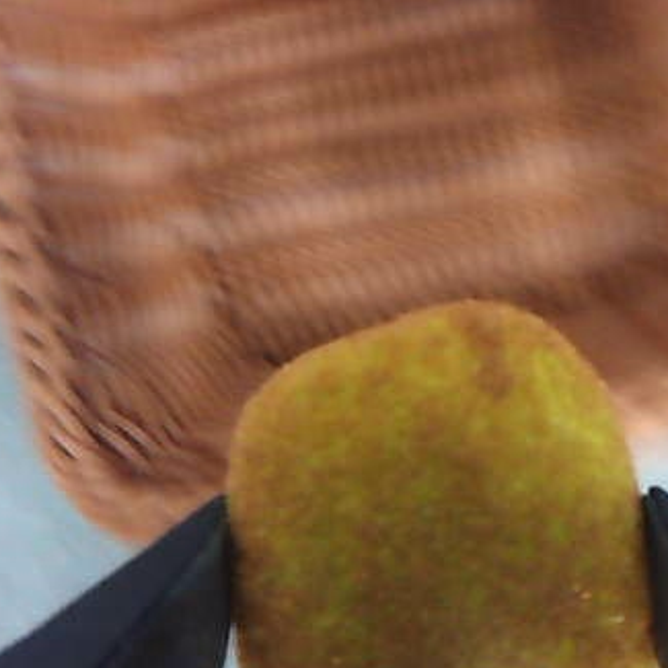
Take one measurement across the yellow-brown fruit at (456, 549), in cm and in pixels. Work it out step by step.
Actual span ~ 4.8 cm
Edge pixels: (238, 566), (639, 536)
Apparent span = sqrt((639 - 238)**2 + (566 - 536)**2) = 402 px
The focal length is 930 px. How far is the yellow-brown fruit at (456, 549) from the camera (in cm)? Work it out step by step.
Depth = focal length * actual span / apparent span = 930 * 4.8 / 402 = 11.1 cm
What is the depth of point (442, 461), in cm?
10.8
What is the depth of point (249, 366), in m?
0.259
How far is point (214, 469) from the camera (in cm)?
21.6
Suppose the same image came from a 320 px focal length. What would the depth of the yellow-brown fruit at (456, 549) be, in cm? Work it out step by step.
Depth = focal length * actual span / apparent span = 320 * 4.8 / 402 = 3.8 cm
